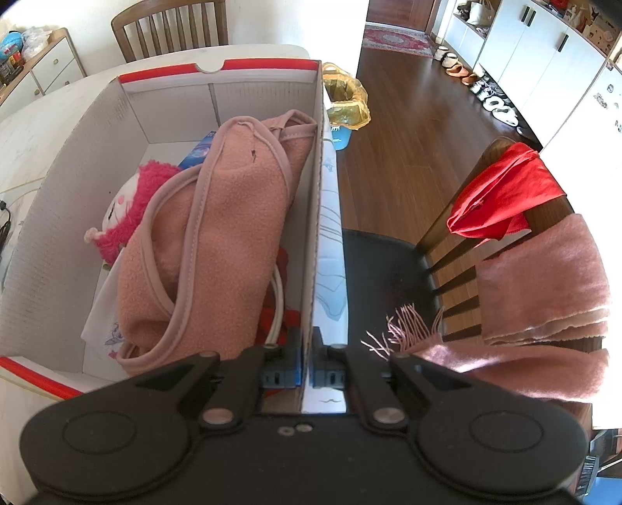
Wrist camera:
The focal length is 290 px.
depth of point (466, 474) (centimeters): 4
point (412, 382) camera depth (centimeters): 7
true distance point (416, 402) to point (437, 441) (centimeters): 2
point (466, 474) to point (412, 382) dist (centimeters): 4
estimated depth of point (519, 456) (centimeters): 4
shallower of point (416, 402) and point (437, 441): point (437, 441)
